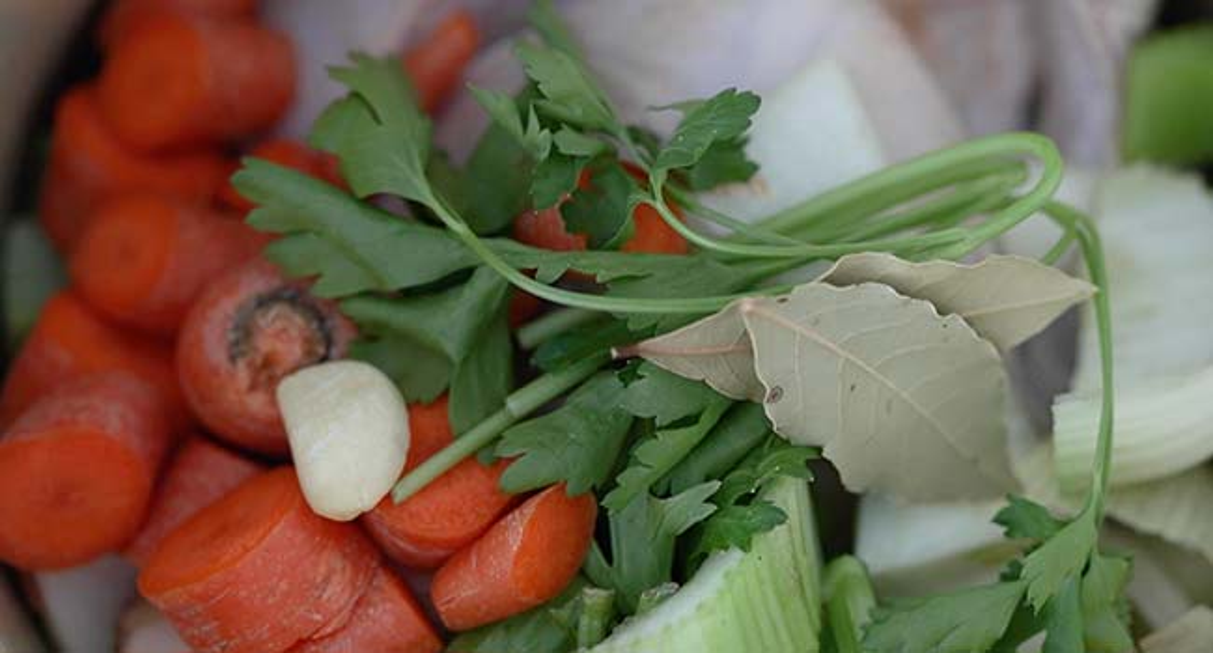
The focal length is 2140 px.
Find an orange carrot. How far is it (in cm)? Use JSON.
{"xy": [155, 258], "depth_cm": 39.1}
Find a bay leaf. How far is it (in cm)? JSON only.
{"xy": [885, 389], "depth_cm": 34.7}
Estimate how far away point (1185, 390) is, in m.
0.370
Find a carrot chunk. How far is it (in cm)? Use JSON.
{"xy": [195, 81], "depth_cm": 41.5}
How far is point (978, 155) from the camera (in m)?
0.364
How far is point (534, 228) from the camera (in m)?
0.364
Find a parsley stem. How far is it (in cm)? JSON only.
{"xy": [1105, 340], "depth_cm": 35.5}
